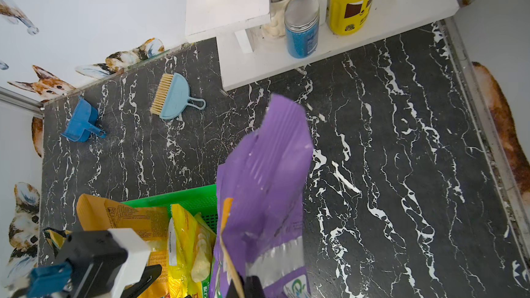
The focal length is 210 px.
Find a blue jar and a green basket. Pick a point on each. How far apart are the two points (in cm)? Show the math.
Blue jar: pixel (302, 11), depth ~ 37.1 cm
Green basket: pixel (198, 199), depth ~ 40.9 cm
Gap across the image ~ 37.9 cm
Depth gap = 40.9 - 37.1 = 3.8 cm
Distance = sqrt(gap across the image**2 + depth gap**2) = sqrt(37.9**2 + 3.8**2) = 38.1 cm
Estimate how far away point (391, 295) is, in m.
0.353
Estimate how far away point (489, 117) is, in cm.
35.7
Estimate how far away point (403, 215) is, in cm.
36.4
